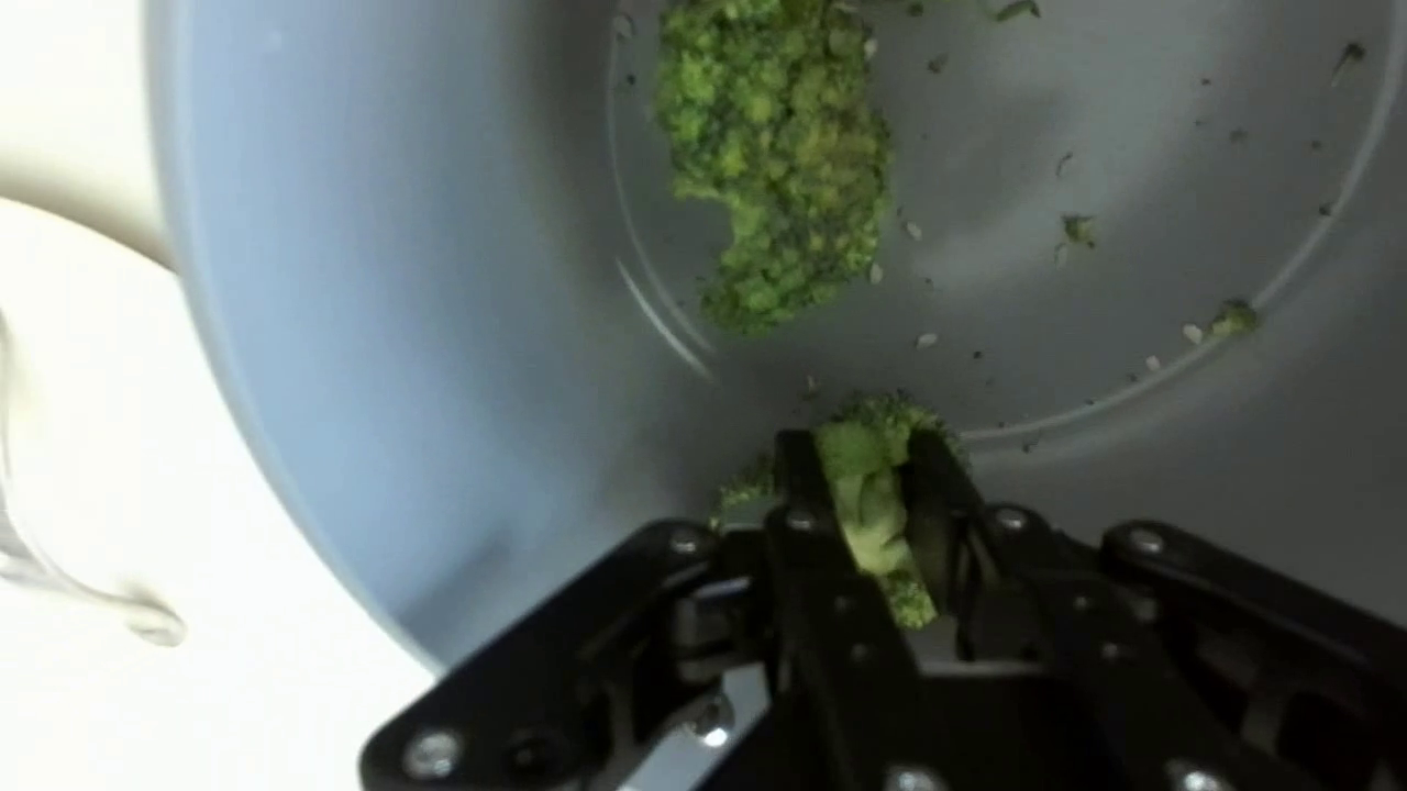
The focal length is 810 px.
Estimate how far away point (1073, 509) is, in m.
0.20
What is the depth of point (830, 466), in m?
0.17
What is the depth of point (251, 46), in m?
0.07
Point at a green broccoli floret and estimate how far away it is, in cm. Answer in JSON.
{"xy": [774, 127], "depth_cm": 13.9}
